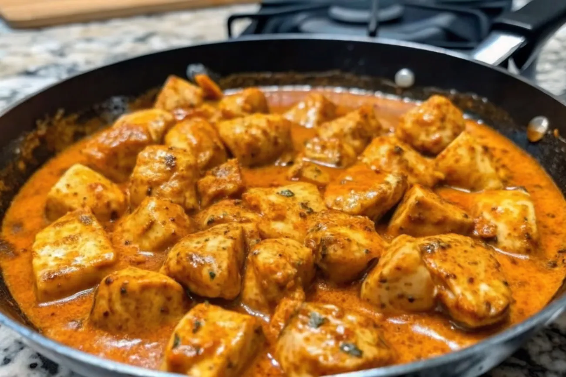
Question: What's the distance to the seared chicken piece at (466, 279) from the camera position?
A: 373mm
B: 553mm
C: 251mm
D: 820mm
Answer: A

